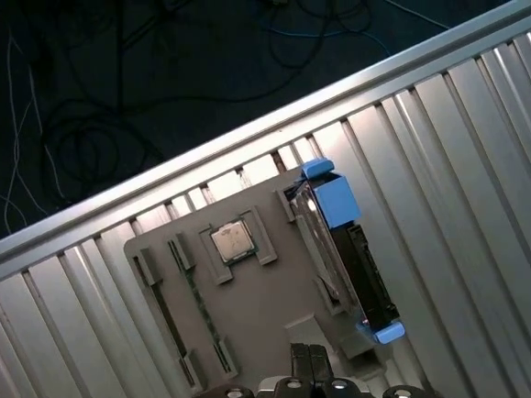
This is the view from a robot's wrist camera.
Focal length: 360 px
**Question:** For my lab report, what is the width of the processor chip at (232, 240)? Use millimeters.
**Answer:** approx. 34 millimeters

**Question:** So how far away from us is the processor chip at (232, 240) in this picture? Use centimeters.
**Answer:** approx. 35.2 centimeters

